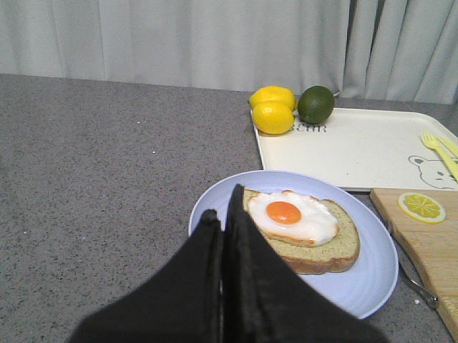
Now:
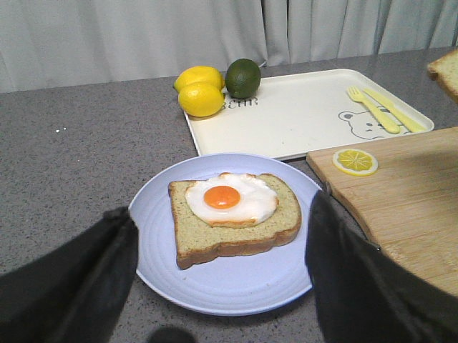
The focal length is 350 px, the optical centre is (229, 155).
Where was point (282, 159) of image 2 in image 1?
[346, 189]
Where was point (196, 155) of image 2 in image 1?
[261, 168]
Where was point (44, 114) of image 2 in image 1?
[129, 105]
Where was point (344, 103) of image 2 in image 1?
[416, 148]
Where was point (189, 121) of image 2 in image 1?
[258, 136]
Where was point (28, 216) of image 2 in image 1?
[105, 192]
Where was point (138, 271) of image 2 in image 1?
hidden
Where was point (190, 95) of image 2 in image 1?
[264, 111]
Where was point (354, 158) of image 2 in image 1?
[421, 203]
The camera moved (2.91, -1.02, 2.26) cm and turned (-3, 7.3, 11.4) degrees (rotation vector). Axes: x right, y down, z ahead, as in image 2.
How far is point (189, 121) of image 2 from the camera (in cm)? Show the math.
In image 1: (258, 136)
Lens distortion: small
Corrected for the turn = (258, 136) rotated by (3, -7.3, -11.4) degrees = (207, 117)
Shift in x = 207 − 189 = 18 px
Pixels from centre = 207 − 229 = -22 px
Depth = (focal length × move right − pixels from centre × move ahead) / shift = (350 × 2.91 − (-22) × 2.26) / 18 = (1018.5 − (-49.72)) / 18 = 1068.22 / 18 = 59.3 cm
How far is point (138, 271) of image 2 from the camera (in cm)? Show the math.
In image 1: hidden, so can't triangulate
Depth by eye ≈ 31.3 cm
